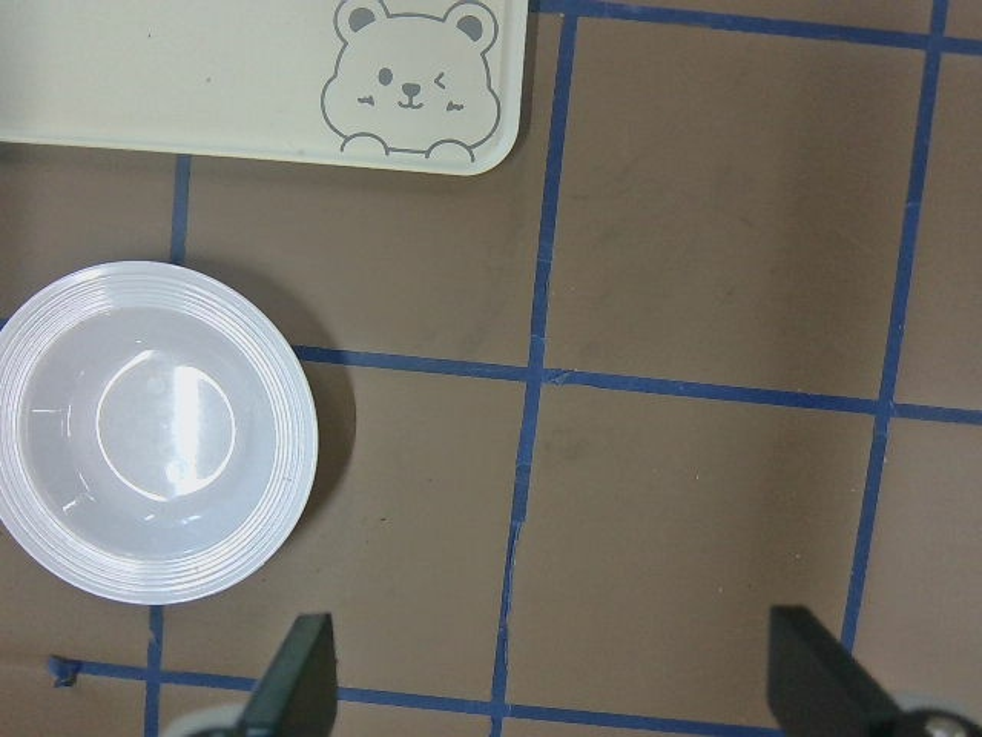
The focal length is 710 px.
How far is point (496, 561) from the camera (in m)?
0.495
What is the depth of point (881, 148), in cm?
46.7
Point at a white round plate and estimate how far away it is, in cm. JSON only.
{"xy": [158, 421], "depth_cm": 48.4}
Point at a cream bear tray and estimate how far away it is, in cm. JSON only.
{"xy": [356, 83], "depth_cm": 46.3}
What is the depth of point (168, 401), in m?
0.482
